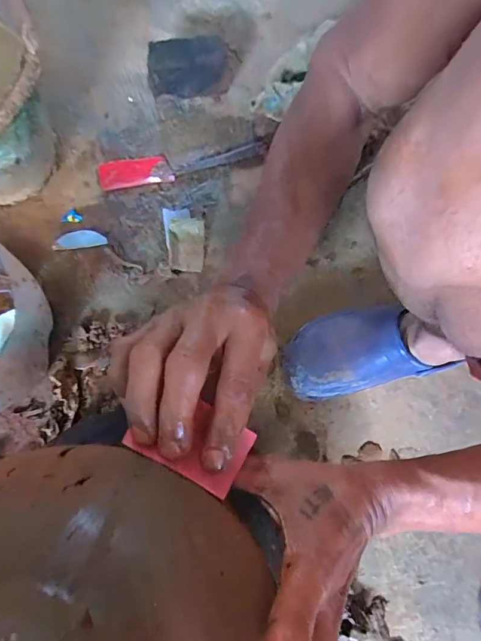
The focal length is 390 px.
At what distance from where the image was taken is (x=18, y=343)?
17.25 inches

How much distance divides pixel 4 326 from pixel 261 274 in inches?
15.26

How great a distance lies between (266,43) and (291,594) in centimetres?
80.4

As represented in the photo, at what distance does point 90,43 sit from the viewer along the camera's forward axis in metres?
0.728

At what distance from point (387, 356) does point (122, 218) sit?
16.84 inches

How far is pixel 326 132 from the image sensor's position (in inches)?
14.30

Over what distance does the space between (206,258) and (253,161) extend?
0.566 ft

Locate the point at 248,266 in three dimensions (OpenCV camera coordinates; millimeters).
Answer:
(5, -37, 335)

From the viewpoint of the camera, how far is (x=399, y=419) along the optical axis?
1.733 feet

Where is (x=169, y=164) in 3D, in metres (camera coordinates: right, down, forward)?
(-0.112, -0.224, 0.656)

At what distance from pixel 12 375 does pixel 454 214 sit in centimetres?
44.4

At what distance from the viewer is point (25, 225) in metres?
0.611

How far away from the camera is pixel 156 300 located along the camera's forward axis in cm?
57.6

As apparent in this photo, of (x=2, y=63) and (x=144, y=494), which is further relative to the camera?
(x=2, y=63)

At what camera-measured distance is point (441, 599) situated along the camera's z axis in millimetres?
449

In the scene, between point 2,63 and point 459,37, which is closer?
point 459,37

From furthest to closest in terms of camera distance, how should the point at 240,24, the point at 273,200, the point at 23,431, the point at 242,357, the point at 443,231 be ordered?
the point at 240,24 > the point at 23,431 > the point at 273,200 > the point at 242,357 > the point at 443,231

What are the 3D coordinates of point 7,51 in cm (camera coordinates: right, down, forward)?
(-31.2, -34.2, 58.6)

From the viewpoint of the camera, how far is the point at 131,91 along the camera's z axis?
0.703 metres

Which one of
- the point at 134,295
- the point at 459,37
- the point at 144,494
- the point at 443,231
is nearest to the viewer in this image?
the point at 443,231

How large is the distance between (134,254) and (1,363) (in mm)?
253

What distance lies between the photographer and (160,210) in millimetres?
625

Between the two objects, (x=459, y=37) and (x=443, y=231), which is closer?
(x=443, y=231)
